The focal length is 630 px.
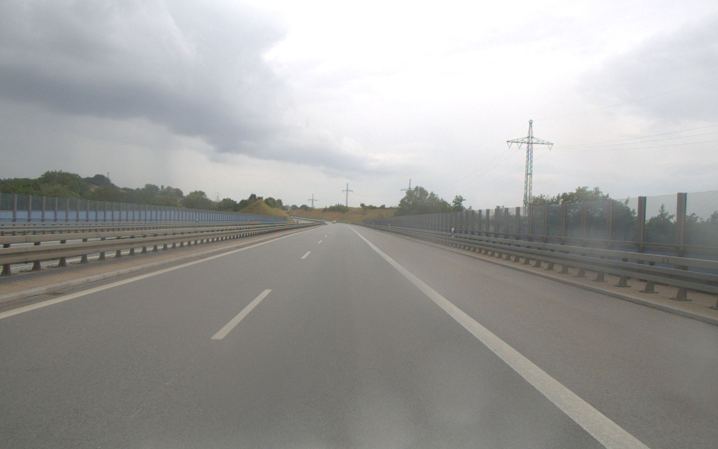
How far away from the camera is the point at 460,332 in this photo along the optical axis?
888 centimetres

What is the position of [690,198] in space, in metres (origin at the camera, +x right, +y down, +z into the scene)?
(7.88, -0.59, 14.86)

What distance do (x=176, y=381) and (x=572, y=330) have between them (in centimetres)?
572

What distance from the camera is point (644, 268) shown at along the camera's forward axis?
13.9 m

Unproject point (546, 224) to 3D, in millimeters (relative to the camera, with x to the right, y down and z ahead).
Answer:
(7457, -6, 24834)

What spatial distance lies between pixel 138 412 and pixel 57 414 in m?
0.62

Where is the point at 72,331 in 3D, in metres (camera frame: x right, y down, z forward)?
(-3.85, 1.37, 8.43)

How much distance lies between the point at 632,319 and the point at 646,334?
1.43 metres

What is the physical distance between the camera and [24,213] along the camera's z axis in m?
43.3

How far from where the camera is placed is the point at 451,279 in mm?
17145

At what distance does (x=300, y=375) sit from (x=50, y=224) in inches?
1724

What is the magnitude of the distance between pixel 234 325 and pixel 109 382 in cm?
331

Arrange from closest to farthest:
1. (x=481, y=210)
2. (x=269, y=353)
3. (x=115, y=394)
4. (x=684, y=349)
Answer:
(x=115, y=394) → (x=269, y=353) → (x=684, y=349) → (x=481, y=210)

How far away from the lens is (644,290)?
544 inches

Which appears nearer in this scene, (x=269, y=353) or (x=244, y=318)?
(x=269, y=353)

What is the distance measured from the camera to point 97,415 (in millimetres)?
4962

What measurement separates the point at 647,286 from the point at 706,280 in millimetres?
3465

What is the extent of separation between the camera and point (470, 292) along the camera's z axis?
1416 centimetres

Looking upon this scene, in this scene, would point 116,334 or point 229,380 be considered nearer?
point 229,380

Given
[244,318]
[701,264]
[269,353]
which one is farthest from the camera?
[701,264]

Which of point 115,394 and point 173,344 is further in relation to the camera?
point 173,344

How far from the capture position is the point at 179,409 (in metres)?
5.24

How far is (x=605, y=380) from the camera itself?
617cm
